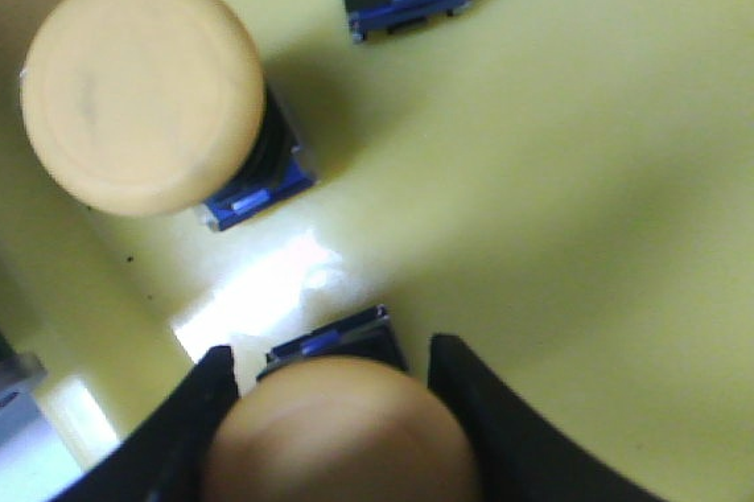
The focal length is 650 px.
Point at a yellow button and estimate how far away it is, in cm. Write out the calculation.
Location: (141, 85)
Edge pixels: (21, 93), (263, 93)
Size in pixels = 263 - 21 = 242 px
Actual size: about 3.8 cm
Distance from the camera = focal length * actual size / size in pixels = 650 * 3.8 / 242 = 10.2 cm
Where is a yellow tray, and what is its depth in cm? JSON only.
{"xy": [535, 157], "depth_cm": 16.6}
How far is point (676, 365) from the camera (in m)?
0.16
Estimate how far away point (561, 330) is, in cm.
16.4
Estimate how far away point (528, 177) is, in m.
0.17
